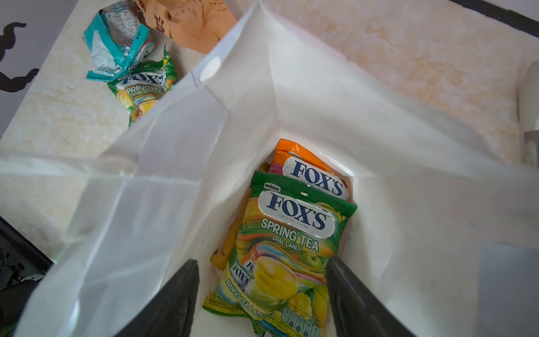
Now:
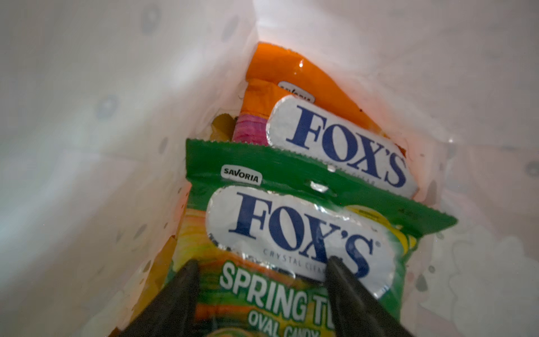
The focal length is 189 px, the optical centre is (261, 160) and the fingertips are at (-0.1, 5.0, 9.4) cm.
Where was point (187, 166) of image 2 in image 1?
[251, 182]
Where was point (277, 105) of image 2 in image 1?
[287, 160]
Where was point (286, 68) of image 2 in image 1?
[290, 147]
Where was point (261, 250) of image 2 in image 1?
[278, 214]
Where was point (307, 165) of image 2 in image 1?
[299, 184]
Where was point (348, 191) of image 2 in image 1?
[316, 196]
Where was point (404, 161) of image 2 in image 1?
[341, 185]
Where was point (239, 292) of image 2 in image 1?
[269, 228]
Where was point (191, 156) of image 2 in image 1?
[255, 176]
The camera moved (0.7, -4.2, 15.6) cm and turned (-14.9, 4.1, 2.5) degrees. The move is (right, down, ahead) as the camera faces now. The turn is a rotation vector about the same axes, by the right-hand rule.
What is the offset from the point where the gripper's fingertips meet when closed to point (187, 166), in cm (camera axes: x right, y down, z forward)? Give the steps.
Match in image 1: (251, 182)
Lens distortion: small
Without the rotation = (251, 182) rotated by (14.9, -4.1, -2.5) degrees = (237, 133)
Parallax in x = 237 - 187 = 50 px
Pixels from centre = 237 - 261 = -24 px
Depth = (focal length × move right - pixels from centre × move ahead) / parallax = (189 × 0.7 - (-24) × 15.6) / 50 = (132.3 - (-374.4)) / 50 = 506.7 / 50 = 10.1 cm
Right of the camera = (x - centre x) × depth / focal length = (187 - 261) × 10.1 / 189 = -4.0 cm
Down from the camera = (y - centre y) × depth / focal length = (166 - 160) × 10.1 / 189 = 0.3 cm
From the fingertips = (right, down, depth) - fingertips = (-4.0, 0.3, 10.1) - (-0.1, 5.0, 9.4) = (-3.9, -4.7, 0.7) cm
Would closing now pinch that exact spot? no
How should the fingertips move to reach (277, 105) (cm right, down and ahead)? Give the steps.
Match in image 1: (287, 160)
Lens distortion: small
Without the rotation = (287, 160) rotated by (14.9, -4.1, -2.5) degrees = (273, 109)
Parallax in x = 273 - 277 = -4 px, too small to triangulate
Depth ≈ 10.5 cm
Right of the camera ≈ 0.9 cm
Down from the camera ≈ -2.8 cm
From the fingertips = (right, down, depth) - fingertips = (0.9, -2.8, 10.5) - (-0.1, 5.0, 9.4) = (1.0, -7.8, 1.1) cm
Would closing now pinch that exact spot? no
